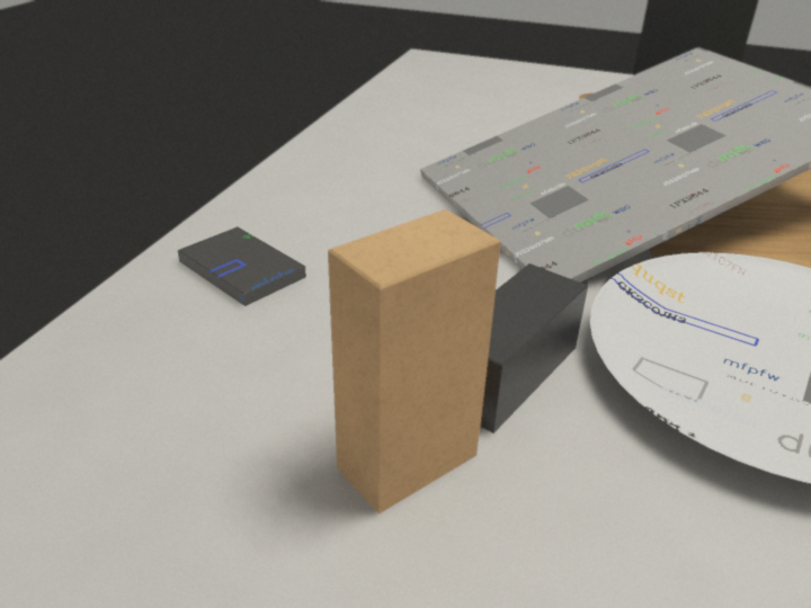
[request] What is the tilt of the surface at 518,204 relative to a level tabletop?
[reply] approx. 15 degrees
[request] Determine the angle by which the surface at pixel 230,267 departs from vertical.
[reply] approx. 90 degrees
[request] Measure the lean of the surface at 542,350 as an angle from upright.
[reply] approx. 0 degrees
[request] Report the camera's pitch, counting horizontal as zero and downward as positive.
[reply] approx. 34 degrees
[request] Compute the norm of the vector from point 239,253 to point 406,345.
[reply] approx. 8.1 inches
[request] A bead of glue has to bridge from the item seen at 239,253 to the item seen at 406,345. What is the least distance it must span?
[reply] approx. 4.9 inches
